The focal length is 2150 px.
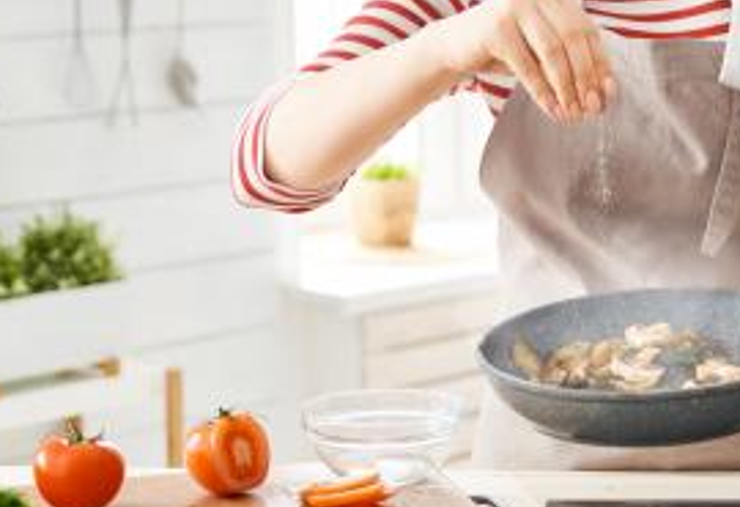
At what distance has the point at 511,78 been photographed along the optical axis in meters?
2.27

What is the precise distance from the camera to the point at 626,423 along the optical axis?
1815mm

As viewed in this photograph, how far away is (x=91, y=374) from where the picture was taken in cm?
384

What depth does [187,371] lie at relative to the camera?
4297 mm

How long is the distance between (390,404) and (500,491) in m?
0.13

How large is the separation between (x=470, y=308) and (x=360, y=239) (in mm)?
383

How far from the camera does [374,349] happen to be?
434 cm

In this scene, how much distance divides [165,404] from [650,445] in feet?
7.61

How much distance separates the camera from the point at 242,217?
434 cm

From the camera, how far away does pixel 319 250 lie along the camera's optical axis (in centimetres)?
472

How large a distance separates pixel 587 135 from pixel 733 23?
199 mm

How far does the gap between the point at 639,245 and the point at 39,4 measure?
1953 millimetres

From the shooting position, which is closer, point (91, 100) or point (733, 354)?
point (733, 354)

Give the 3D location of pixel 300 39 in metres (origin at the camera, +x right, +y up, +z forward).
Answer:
(-0.16, 0.48, 4.80)

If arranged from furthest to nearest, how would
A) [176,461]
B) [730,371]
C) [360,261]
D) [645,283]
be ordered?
[360,261] → [176,461] → [645,283] → [730,371]

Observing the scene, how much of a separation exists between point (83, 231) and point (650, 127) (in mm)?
1739

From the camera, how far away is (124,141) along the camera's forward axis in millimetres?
4134

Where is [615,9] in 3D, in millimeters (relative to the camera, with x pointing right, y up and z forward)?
(266, 265, 2314)

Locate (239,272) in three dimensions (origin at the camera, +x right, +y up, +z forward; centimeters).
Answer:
(-26, -4, 436)

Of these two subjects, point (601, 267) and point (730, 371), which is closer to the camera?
point (730, 371)

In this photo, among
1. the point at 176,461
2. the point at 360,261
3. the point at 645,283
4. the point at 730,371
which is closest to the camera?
the point at 730,371

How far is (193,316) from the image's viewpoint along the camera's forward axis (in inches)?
169

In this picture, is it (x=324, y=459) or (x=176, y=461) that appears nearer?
(x=324, y=459)
